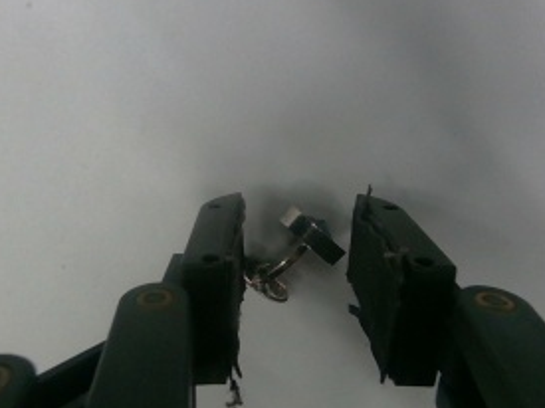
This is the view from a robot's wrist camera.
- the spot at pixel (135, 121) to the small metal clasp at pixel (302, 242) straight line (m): 0.052
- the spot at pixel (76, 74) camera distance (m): 0.102
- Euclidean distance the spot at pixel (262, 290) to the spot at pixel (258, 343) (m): 0.019
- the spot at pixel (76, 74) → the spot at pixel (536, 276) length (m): 0.135
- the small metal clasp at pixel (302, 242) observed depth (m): 0.114
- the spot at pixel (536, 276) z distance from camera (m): 0.124
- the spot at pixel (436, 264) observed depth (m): 0.073
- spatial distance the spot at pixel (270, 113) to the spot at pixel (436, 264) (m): 0.055
